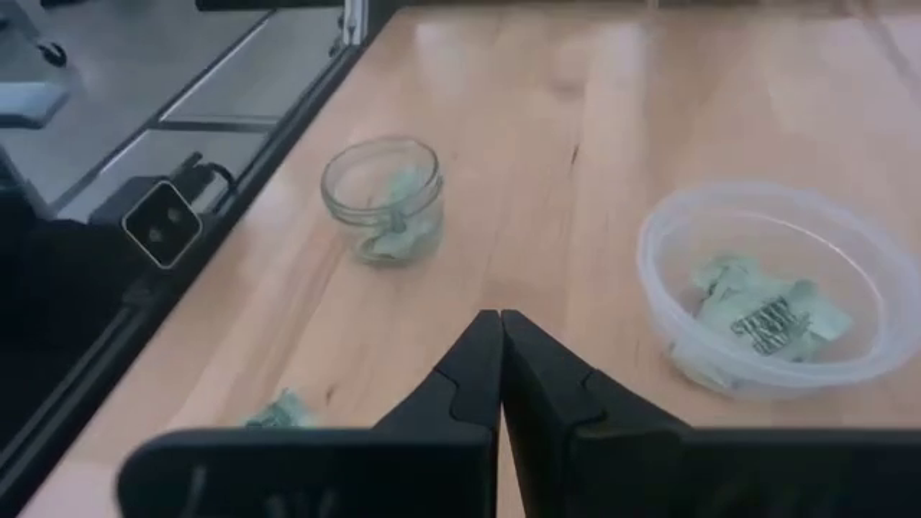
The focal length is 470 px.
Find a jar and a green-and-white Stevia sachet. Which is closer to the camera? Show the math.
Jar: at (382, 184), depth ≈ 28.7 cm
Green-and-white Stevia sachet: at (772, 314), depth ≈ 21.9 cm
Compare the depths: 21.9 < 28.7
Answer: green-and-white Stevia sachet
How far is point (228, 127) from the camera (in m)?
1.936
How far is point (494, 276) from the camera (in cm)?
27.1
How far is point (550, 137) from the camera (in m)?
0.355
